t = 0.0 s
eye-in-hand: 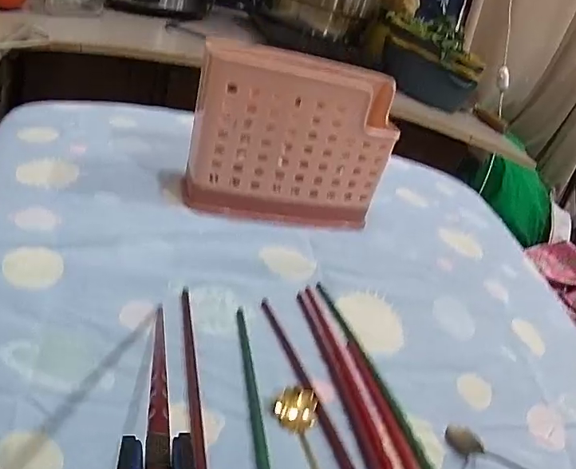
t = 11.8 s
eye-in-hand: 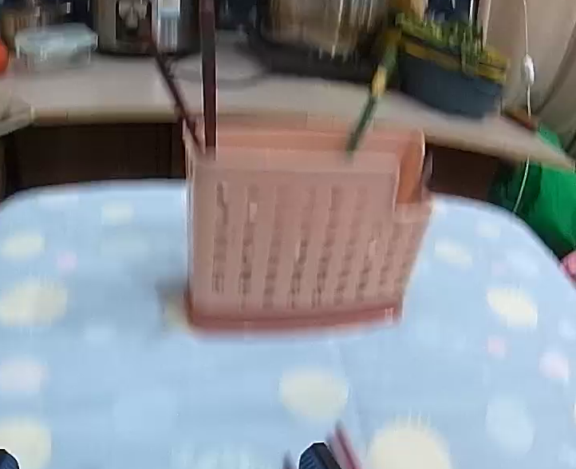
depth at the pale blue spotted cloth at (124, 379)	31.6 centimetres
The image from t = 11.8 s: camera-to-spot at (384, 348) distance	38.5 centimetres
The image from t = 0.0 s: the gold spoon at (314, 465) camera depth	26.1 centimetres
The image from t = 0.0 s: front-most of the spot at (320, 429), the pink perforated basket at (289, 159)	the spot at (320, 429)
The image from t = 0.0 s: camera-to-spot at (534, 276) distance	57.9 centimetres
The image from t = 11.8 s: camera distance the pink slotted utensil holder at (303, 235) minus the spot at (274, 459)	5.7 centimetres
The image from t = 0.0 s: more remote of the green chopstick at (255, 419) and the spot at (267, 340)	the spot at (267, 340)
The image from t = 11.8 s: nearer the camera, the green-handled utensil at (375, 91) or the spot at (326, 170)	the spot at (326, 170)
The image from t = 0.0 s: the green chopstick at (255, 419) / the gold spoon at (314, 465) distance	4.5 centimetres
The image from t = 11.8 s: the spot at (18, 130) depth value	75.3 centimetres
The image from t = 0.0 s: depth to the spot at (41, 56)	79.7 centimetres
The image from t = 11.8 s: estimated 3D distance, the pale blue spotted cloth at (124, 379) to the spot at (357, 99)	71.6 centimetres
